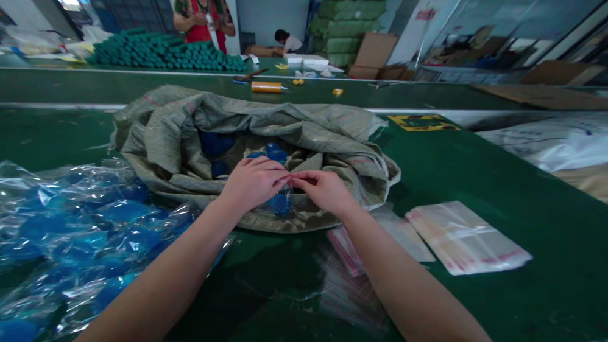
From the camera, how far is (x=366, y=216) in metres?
0.286

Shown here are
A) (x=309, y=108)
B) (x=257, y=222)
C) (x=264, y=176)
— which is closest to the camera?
(x=264, y=176)

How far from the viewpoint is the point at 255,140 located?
0.643 metres

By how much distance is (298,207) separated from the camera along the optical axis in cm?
41.8

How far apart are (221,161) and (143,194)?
0.203m

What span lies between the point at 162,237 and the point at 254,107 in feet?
1.767

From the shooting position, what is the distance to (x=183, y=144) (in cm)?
46.3

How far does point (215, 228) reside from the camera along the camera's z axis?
234 mm

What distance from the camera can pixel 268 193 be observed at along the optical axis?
0.282m

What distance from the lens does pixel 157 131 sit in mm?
405

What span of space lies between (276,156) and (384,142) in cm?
43.0

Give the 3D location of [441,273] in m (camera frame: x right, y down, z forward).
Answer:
(0.247, 0.246, 0.345)

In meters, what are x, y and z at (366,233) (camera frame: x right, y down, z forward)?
(0.088, 0.119, 0.268)

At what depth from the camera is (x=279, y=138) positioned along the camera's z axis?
0.659 meters

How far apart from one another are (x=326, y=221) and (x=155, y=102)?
58.3 cm

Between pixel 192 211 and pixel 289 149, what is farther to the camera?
pixel 289 149

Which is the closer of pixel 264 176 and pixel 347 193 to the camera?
pixel 264 176

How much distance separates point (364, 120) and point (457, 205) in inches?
16.66

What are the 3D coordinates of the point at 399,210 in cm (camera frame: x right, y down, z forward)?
(22.1, 12.6, 46.2)

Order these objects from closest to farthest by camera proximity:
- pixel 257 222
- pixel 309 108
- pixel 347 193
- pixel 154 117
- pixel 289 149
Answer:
pixel 347 193 → pixel 257 222 → pixel 154 117 → pixel 289 149 → pixel 309 108

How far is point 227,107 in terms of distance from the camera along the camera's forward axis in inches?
23.41

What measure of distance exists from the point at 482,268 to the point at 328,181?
0.318m
